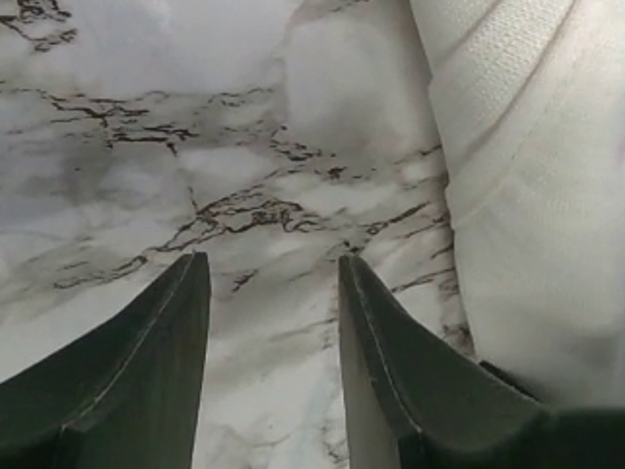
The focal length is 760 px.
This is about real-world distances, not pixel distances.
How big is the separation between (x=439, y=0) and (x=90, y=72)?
7.6 cm

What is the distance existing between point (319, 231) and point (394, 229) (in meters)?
0.027

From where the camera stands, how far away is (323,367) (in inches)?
9.13

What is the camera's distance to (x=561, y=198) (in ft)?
0.658

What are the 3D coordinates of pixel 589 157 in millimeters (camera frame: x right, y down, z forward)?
(71, -20, 195)

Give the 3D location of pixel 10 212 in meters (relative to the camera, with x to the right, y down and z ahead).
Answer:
(-0.061, -0.005, 0.151)

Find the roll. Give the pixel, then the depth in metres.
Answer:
(532, 53), 0.174 metres

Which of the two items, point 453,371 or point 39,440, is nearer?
point 39,440

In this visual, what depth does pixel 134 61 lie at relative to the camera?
5.85 inches

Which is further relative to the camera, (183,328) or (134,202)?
(134,202)

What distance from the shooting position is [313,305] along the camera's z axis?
0.215m

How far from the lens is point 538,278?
0.217 m

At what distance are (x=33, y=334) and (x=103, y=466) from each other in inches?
4.09

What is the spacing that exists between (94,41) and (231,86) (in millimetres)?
33

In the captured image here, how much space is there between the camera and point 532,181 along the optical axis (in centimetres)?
19.7

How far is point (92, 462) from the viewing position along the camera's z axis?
7.1 centimetres

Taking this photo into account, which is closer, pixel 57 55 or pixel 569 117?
pixel 57 55

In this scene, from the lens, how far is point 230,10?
0.154m
